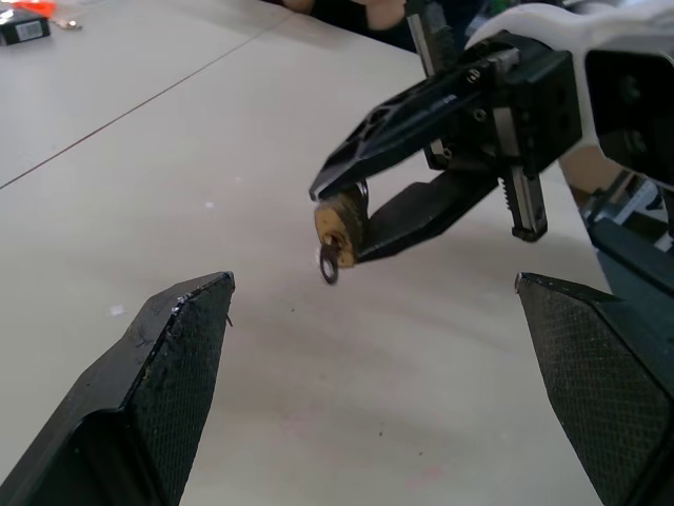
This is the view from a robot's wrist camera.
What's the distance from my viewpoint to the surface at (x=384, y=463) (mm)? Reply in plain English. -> The surface at (x=384, y=463) is at a depth of 166 mm.
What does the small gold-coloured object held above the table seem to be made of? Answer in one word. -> Metal
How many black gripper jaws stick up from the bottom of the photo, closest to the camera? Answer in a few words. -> Two jaws
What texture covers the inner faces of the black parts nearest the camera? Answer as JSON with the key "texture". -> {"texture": "fine grid"}
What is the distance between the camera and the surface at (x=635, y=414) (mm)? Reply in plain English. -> The z-distance from the camera to the surface at (x=635, y=414) is 61 mm.
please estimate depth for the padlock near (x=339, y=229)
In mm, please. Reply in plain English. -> The camera sees the padlock near (x=339, y=229) at a depth of 140 mm.
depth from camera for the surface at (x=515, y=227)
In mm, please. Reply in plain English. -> The surface at (x=515, y=227) has a depth from the camera of 171 mm.
